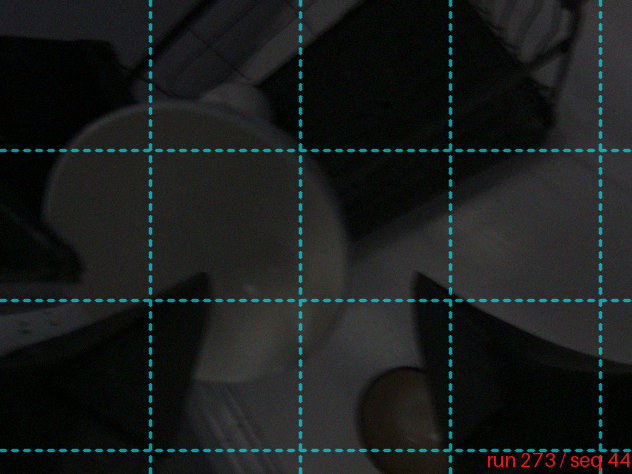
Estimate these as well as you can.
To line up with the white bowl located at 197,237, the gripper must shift left.
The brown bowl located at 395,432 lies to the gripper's right.
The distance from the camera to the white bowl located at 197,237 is 16.7 centimetres.
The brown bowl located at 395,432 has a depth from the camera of 42.4 centimetres.
